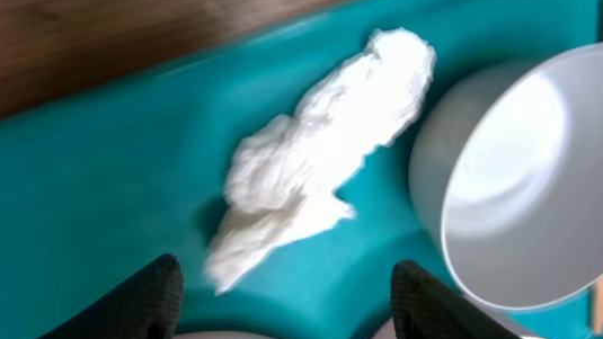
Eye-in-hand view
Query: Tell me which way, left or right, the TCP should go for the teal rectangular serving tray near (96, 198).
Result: left
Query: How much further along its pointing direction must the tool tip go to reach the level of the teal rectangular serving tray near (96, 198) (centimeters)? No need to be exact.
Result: around 6 cm
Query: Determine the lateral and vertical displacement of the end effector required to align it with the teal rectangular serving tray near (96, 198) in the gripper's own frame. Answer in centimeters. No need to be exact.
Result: left 8 cm and down 2 cm
